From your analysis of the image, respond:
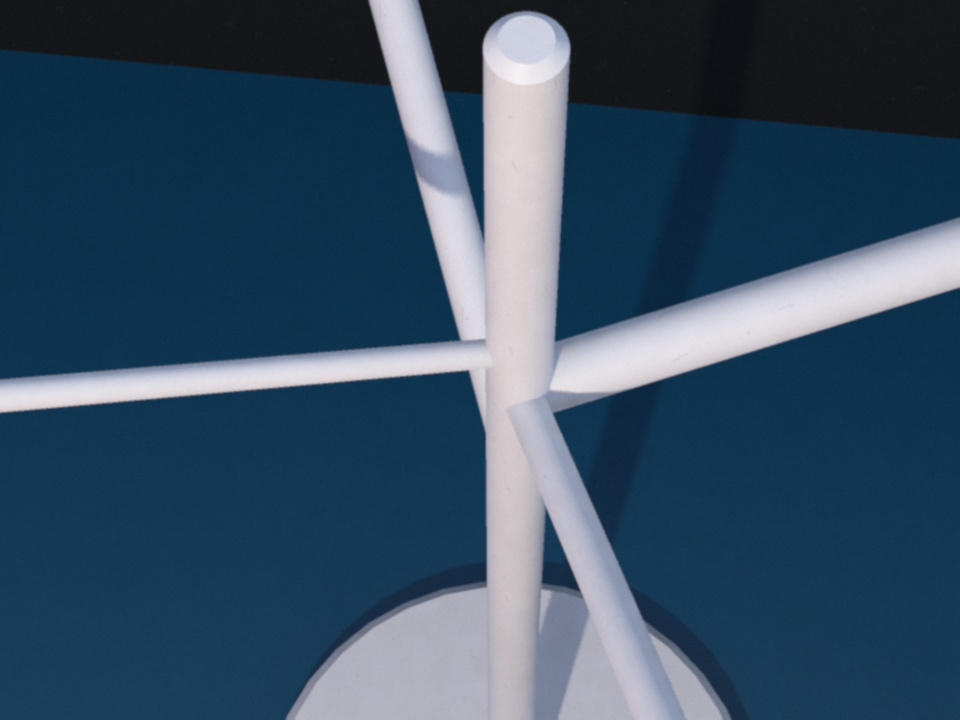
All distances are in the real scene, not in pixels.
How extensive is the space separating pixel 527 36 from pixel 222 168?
492mm

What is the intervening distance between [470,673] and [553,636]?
28mm

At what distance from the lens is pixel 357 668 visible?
0.71 metres

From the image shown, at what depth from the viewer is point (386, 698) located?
27.84 inches

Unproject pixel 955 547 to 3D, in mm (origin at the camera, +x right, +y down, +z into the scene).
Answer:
(151, 60, 742)

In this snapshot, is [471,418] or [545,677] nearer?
[545,677]

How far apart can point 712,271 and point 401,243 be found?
0.10 meters

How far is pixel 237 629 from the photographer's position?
2.400ft

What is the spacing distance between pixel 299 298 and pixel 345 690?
14.3 centimetres

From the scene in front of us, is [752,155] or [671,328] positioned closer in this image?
[671,328]

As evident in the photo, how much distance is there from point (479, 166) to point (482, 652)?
180mm

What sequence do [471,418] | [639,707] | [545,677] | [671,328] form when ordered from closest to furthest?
[639,707] < [671,328] < [545,677] < [471,418]

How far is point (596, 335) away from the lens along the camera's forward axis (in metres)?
0.42

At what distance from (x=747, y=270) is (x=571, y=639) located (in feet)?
0.49

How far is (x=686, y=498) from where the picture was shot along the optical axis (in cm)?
75.0

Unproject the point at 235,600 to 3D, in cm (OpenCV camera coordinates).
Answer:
(-7.7, 7.6, 73.6)

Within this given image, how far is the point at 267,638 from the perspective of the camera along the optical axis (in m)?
0.73

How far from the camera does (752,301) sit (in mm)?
419

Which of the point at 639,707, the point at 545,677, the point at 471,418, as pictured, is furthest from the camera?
the point at 471,418

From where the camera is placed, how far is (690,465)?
755 mm

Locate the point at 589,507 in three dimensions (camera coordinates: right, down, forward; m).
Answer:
(0.018, 0.025, 0.393)

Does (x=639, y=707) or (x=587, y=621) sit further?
(x=587, y=621)

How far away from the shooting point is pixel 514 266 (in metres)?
0.37
